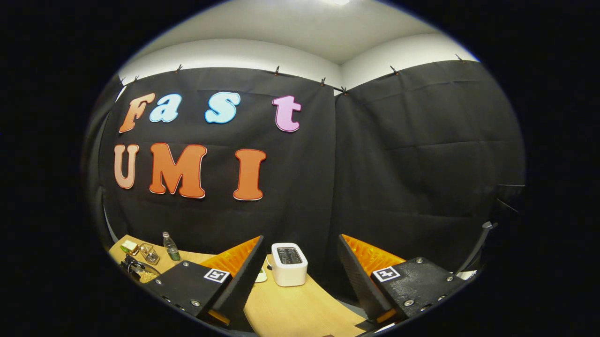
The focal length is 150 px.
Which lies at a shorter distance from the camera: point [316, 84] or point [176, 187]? I'd say point [176, 187].
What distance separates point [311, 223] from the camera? That's 81.2 cm.
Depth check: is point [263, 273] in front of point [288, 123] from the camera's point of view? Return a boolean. true
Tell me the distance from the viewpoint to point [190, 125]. Maybe 54.7 cm.
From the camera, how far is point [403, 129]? Depth: 53.5 cm.
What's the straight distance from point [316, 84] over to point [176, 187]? About 105.9 cm apart.
